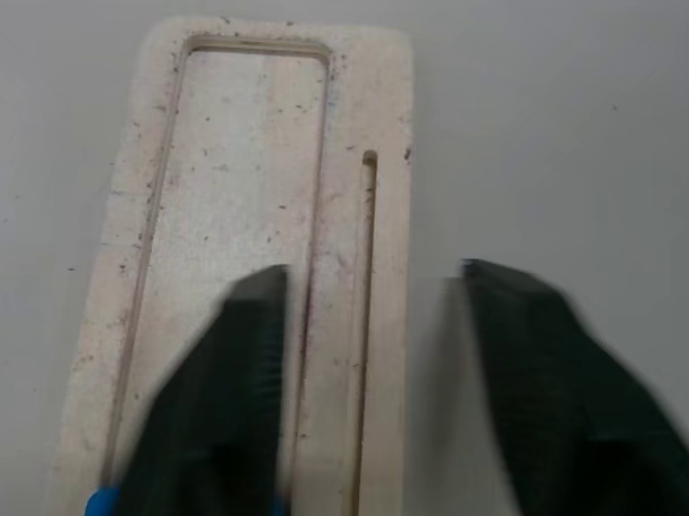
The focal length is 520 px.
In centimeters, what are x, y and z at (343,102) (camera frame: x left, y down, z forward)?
(0.0, -3.4, 11.2)

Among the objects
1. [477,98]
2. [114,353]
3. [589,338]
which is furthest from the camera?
[477,98]

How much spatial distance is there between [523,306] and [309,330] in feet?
0.127

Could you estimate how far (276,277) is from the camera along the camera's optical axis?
0.331 ft

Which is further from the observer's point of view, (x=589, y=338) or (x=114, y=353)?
(x=114, y=353)

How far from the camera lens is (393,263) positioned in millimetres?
102

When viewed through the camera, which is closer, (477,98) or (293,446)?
(293,446)

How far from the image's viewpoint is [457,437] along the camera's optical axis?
97 millimetres

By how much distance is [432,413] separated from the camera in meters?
0.098

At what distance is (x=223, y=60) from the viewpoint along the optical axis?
11.8 cm

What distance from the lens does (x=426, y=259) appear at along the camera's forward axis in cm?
10.8

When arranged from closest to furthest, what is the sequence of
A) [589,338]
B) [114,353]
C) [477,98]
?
1. [589,338]
2. [114,353]
3. [477,98]

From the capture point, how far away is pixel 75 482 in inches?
3.51

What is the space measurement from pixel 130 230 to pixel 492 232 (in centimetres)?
7.7

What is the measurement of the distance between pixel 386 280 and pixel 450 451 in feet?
0.111

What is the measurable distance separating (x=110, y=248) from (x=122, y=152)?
0.021m

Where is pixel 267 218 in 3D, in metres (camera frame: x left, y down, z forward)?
(0.016, -0.008, 0.108)

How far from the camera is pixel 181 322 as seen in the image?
107 millimetres

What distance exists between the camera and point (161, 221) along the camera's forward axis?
0.113 meters

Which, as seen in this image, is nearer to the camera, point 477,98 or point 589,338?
point 589,338

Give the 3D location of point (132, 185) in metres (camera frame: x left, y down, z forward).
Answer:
(0.046, -0.016, 0.111)

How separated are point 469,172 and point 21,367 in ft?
0.328

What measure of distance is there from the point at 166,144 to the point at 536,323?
0.082 metres
